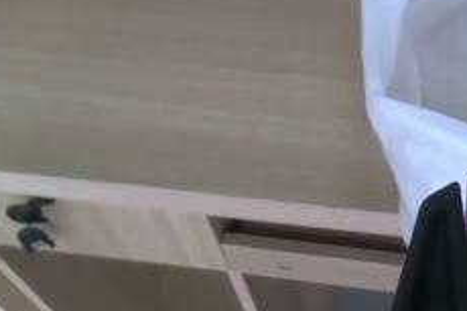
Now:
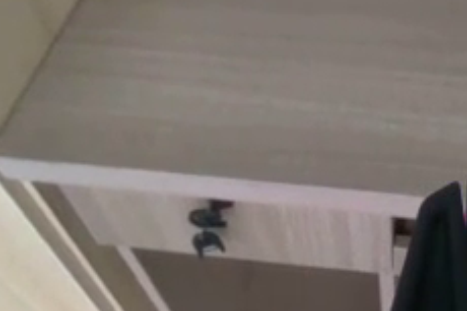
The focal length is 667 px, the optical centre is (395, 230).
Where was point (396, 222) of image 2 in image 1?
[219, 221]
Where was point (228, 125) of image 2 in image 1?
[43, 121]
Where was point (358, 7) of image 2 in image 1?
[198, 5]
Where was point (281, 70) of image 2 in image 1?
[107, 67]
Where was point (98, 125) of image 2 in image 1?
out of view
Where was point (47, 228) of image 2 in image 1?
out of view
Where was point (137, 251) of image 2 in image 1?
out of view
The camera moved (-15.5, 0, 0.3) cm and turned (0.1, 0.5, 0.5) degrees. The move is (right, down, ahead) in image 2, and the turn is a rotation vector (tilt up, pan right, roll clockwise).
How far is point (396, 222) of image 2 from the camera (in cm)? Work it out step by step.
Same point in image 1: (219, 221)
Lens distortion: small
With the camera's turn undone = (219, 221) rotated by (-0.1, -0.5, -0.5) degrees = (213, 224)
Shift in x = 213 - 396 = -183 px
Pixels from centre = 213 - 395 = -182 px
Depth = (focal length * move right - pixels from centre * move ahead) / shift = (667 * (-15.5) - (-182) * 0.3) / (-183) = (-10338.5 - (-54.6)) / (-183) = -10283.9 / (-183) = 56.2 cm
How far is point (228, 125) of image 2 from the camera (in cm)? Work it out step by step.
Same point in image 1: (43, 121)
Lens distortion: small
With the camera's turn undone = (43, 121) rotated by (-0.1, -0.5, -0.5) degrees = (35, 125)
Shift in x = 35 - 228 = -193 px
Pixels from centre = 35 - 395 = -360 px
Depth = (focal length * move right - pixels from centre * move ahead) / shift = (667 * (-15.5) - (-360) * 0.3) / (-193) = (-10338.5 - (-108)) / (-193) = -10230.5 / (-193) = 53.0 cm
